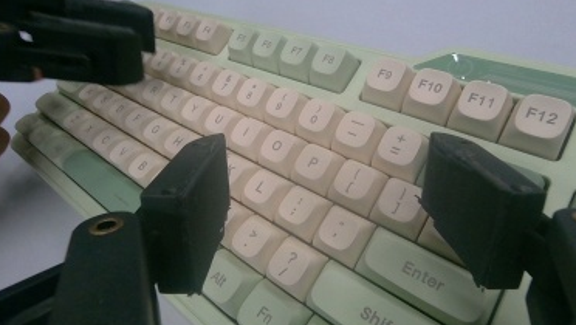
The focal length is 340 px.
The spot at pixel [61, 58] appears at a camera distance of 14.0 cm.
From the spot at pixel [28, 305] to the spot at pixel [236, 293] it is 6.5 cm.
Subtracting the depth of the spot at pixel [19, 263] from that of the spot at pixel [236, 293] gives -8.0 cm.
